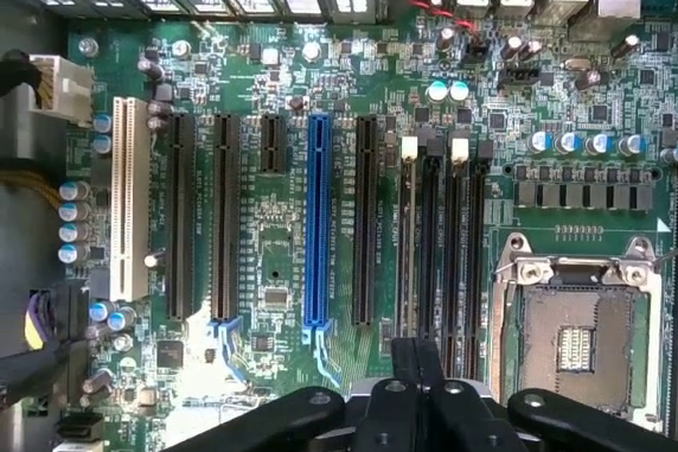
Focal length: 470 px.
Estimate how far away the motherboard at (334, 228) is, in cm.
20.8
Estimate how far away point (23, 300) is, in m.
0.195
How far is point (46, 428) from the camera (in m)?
0.204
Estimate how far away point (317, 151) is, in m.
0.202
